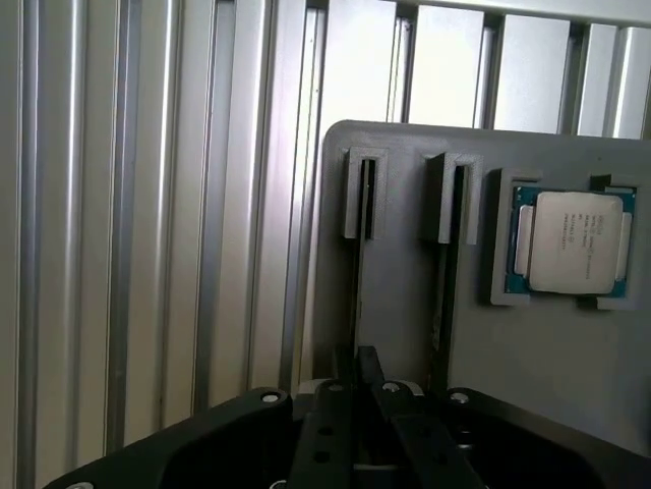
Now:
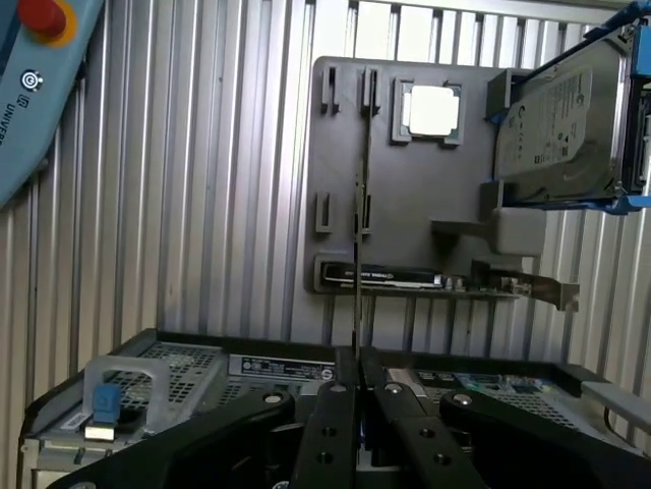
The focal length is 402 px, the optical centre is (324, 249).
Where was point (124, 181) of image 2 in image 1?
out of view
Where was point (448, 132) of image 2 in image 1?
[607, 289]
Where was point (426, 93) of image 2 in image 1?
[567, 205]
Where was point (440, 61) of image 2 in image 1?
[585, 130]
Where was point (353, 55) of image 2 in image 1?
[408, 118]
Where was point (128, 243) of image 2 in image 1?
out of view
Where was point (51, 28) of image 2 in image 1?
out of view
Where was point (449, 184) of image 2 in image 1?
[594, 379]
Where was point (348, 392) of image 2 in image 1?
on the gripper
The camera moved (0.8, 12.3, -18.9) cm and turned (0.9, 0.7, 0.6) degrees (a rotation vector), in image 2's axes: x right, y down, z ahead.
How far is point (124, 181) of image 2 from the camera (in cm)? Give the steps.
In image 1: out of view, so can't triangulate
Estimated depth ≈ 36.3 cm
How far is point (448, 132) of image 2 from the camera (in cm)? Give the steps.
In image 1: (607, 289)
Lens distortion: small
Without the rotation = (607, 289) rotated by (-0.9, -0.7, -0.6) degrees = (601, 292)
Parallax in y = 292 - 132 = 160 px
Pixels from centre = 292 - 249 = 43 px
Depth = (focal length · move down - pixels from centre · move ahead) / parallax = (402 · 12.3 - 43 · (-18.9)) / 160 = (4944.6 - (-812.7)) / 160 = 5757.3 / 160 = 36.0 cm
